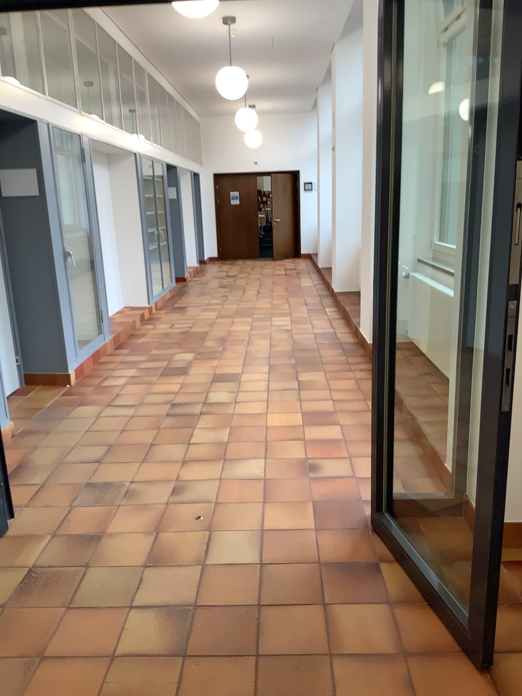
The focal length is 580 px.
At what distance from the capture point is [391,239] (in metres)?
2.47

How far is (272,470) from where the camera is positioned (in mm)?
3307

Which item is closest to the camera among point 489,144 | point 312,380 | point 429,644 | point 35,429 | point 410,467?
point 429,644

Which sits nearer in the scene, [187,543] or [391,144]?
[391,144]

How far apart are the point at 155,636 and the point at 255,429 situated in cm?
192

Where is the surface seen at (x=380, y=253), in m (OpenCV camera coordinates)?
(0.52, -0.38, 2.49)

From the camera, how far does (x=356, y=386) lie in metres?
4.70

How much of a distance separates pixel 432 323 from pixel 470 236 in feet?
6.82

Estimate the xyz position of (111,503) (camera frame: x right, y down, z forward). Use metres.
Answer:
(-0.77, 0.84, 2.99)

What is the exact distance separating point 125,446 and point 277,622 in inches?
73.4

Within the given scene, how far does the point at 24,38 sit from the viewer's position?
415 centimetres

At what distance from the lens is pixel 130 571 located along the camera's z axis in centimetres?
244

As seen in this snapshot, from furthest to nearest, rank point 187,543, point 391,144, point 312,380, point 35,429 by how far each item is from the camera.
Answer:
point 312,380, point 35,429, point 187,543, point 391,144

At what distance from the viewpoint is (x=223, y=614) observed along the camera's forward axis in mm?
2158

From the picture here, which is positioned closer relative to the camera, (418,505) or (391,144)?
(391,144)

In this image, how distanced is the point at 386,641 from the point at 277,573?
538 millimetres

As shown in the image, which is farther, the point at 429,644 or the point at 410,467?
the point at 410,467

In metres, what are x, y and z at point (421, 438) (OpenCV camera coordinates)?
(0.98, 0.59, 3.50)

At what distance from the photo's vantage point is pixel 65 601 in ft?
7.46

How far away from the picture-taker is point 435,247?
4746 mm

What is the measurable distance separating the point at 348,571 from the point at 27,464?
203 centimetres

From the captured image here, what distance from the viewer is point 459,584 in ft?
7.19

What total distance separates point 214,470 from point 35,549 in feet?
3.47
